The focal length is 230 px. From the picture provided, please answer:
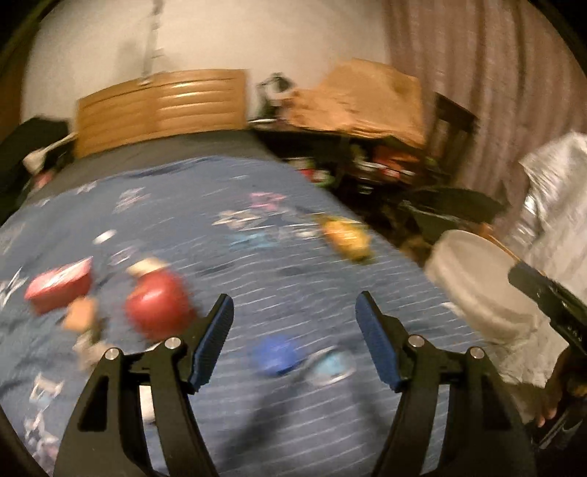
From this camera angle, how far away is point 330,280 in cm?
28.1

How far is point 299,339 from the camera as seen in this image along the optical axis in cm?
20.5

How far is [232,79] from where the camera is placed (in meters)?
1.367

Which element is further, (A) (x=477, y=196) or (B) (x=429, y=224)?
(B) (x=429, y=224)

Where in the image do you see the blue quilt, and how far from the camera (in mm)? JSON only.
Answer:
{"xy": [294, 279], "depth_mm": 280}

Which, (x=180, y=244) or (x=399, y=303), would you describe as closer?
(x=399, y=303)

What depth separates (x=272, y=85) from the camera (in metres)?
1.495

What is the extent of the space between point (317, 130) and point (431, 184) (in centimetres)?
83.0

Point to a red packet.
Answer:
(59, 290)

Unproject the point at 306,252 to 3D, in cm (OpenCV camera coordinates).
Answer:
(1.6, 1.4, 32.9)

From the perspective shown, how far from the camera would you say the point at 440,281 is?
0.304m

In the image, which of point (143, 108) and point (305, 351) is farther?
point (143, 108)

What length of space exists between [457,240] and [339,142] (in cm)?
104.4

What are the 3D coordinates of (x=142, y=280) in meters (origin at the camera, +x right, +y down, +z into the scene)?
(-0.158, 0.039, 0.191)

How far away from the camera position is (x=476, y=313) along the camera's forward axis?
234mm

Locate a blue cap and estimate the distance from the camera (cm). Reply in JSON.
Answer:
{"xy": [279, 354], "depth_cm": 18.5}

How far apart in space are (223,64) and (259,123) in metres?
0.671

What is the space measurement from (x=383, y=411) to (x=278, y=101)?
1931mm

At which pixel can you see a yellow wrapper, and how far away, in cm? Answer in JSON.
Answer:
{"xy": [347, 239], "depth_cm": 32.1}

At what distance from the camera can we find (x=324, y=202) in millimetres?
496

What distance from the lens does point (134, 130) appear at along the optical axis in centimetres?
123.0
